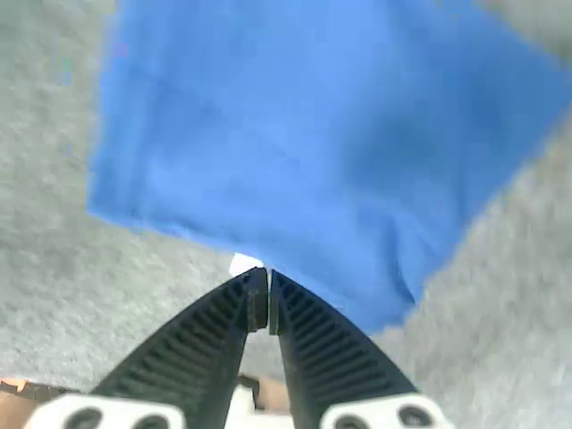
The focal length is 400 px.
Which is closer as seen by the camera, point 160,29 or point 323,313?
point 323,313

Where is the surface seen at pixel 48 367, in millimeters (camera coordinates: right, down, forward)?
(-156, 105, 272)

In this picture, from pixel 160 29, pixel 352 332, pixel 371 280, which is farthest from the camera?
pixel 371 280

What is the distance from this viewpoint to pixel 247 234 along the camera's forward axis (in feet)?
0.722

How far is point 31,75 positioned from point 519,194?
237mm

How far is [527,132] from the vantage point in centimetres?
18.8

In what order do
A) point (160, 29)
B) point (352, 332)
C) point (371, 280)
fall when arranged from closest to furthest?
point (352, 332)
point (160, 29)
point (371, 280)

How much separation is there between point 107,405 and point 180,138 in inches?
5.63

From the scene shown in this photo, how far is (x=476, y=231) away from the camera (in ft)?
0.701

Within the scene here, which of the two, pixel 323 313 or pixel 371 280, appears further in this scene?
pixel 371 280

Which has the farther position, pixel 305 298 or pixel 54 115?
pixel 54 115

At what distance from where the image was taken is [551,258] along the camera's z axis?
0.220m

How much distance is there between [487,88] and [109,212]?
0.193 m

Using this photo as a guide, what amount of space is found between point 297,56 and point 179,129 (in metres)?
0.065

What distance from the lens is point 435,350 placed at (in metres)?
0.254

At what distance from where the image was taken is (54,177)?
0.207 metres

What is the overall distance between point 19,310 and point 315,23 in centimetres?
23.8

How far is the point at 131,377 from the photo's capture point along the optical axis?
83mm

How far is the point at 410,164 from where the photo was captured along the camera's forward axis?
0.647 feet

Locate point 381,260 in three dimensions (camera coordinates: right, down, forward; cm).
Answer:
(5.5, 2.7, 22.5)

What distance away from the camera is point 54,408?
0.231 feet

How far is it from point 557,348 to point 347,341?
0.733 feet

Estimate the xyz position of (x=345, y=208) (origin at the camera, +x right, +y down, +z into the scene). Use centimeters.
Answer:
(3.3, -0.1, 21.1)
